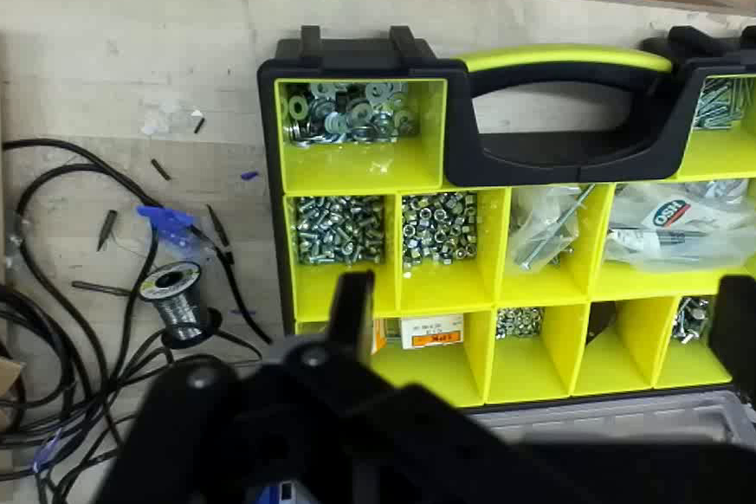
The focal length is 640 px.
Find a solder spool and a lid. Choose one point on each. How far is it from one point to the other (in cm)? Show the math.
Solder spool: at (180, 303), depth ≈ 53.9 cm
Lid: at (638, 419), depth ≈ 60.1 cm
Difference in the image plane ≈ 42.6 cm
Depth difference = 60.1 − 53.9 = 6.2 cm
Total distance = √(difference in the image plane² + depth difference²) = √(42.6² + 6.2²) = 43.0 cm
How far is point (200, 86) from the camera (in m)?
0.490
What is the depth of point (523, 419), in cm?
58.4
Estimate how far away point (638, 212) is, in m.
0.533
